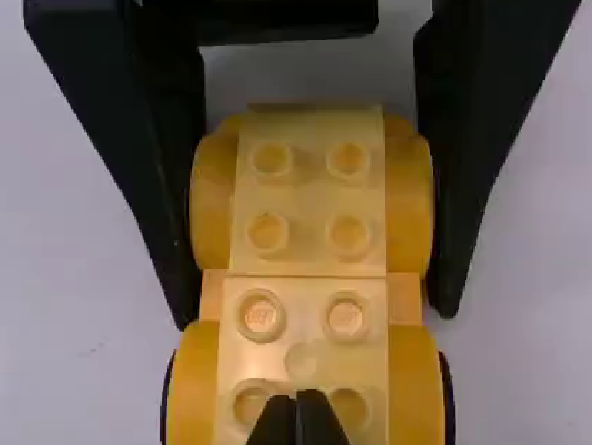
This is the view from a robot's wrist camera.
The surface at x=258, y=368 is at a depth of 4.3 in.
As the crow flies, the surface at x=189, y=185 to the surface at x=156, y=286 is 1.6 in.
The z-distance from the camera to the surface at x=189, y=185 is 5.0 in.
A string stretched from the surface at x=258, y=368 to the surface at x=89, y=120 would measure 2.3 in.
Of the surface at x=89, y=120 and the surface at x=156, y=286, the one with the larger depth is the surface at x=156, y=286.
